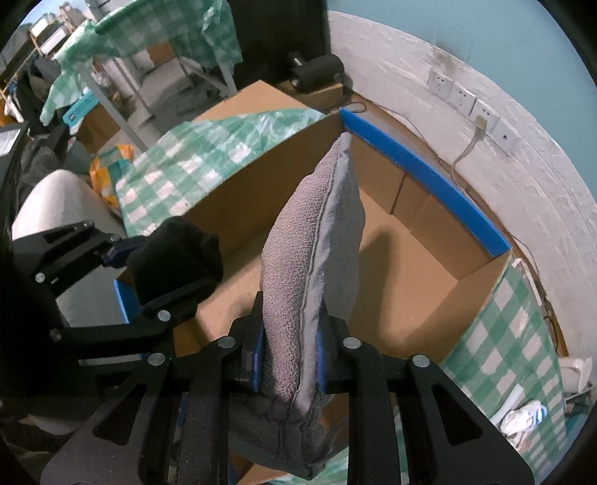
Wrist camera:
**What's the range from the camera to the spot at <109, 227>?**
26 in.

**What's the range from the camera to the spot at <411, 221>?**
10 in.

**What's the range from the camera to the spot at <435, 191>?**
7 in.

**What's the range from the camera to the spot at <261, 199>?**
10 in.

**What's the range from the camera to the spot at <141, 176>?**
15 in.

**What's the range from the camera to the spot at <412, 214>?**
9 in.

